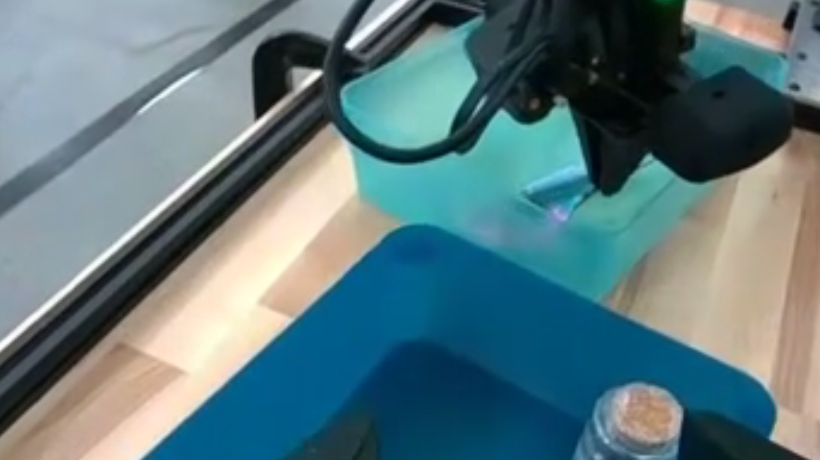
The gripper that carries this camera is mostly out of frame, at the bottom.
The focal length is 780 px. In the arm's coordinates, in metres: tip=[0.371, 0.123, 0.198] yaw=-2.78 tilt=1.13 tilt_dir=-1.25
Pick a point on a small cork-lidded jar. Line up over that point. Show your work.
Small cork-lidded jar: at (626, 451)
Going straight down, the gripper lands: below the image
Error right in the image ≈ 0.065 m
Error up in the image ≈ 0.113 m
Image right, in the arm's axes = (cos(yaw), sin(yaw)) = (cos(-2.78), sin(-2.78)) = (-0.935, -0.354)
Image up, in the arm's axes = (-sin(yaw), cos(yaw)) = (0.354, -0.935)
Move = error right × image right + error up × image up = 0.065 × (-0.935, -0.354) + 0.113 × (0.354, -0.935) = (-0.021, -0.129) m
Goal = tip + move = (0.371, 0.123) + (-0.021, -0.129) = (0.350, -0.006) m
Length of the move = √((-0.021)² + (-0.129)²) = 0.131 m
Lined up before moving (within 0.02 m)? 0.131 ≥ 0.02, so no
